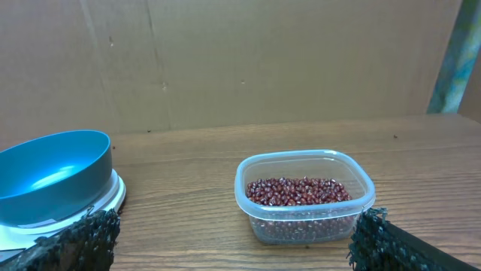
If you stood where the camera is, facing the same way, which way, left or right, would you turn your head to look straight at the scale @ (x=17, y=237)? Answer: Left.
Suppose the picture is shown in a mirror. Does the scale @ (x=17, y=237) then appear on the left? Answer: No.
